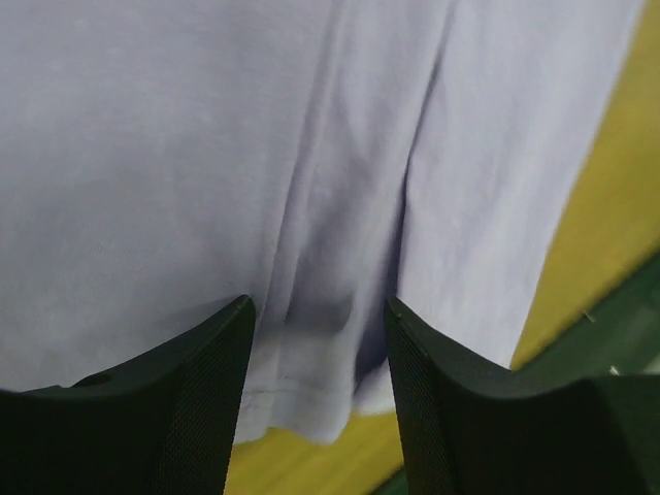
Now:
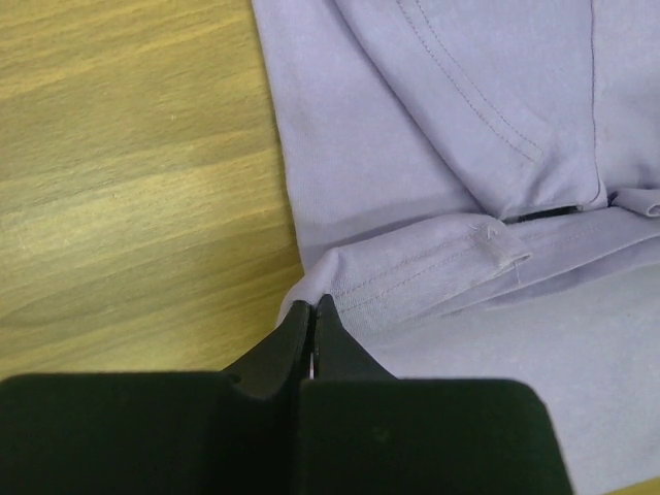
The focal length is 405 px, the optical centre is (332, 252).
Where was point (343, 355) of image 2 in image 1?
on the gripper
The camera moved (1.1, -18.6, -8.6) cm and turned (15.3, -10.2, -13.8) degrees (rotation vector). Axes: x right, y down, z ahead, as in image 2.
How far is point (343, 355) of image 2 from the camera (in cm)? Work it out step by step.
Match in image 1: it moves with the camera, so can't triangulate
Depth by eye ≈ 8.8 cm
